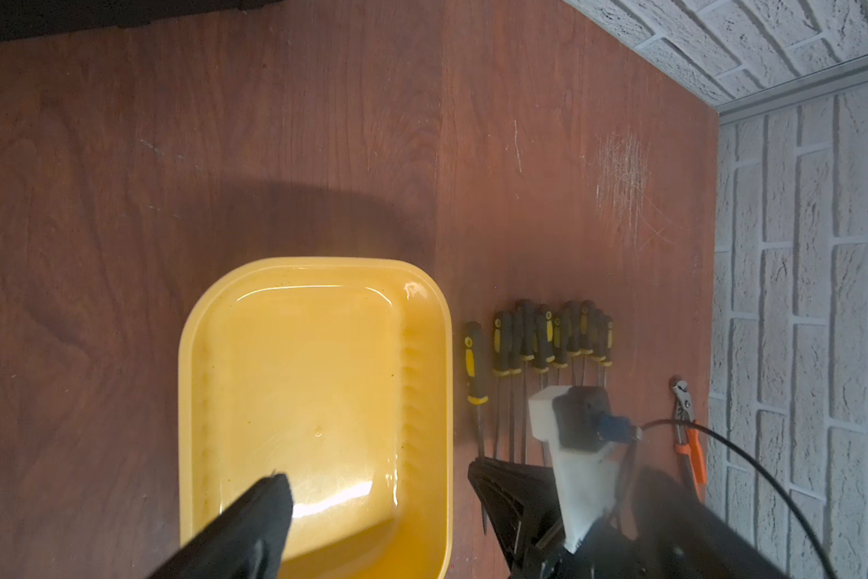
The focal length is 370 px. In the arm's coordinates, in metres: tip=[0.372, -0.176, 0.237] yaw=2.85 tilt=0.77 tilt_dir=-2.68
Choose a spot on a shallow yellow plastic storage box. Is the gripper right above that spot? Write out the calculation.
Shallow yellow plastic storage box: pixel (317, 342)
Going straight down, the gripper lands at: (297, 354)
Error right in the picture ≈ 0.014 m
Error up in the picture ≈ 0.006 m
Picture right, in the arm's axes = (cos(yaw), sin(yaw)) = (cos(2.85), sin(2.85)) = (-0.958, 0.287)
Picture up, in the arm's axes = (-sin(yaw), cos(yaw)) = (-0.287, -0.958)
Move = error right × picture right + error up × picture up = 0.014 × (-0.958, 0.287) + 0.006 × (-0.287, -0.958) = (-0.015, -0.002) m
New position = tip + move = (0.372, -0.176) + (-0.015, -0.002) = (0.357, -0.178) m
Length of the move = √((-0.015)² + (-0.002)²) = 0.015 m
Lined up (within 0.02 m)? 0.015 < 0.02, so yes
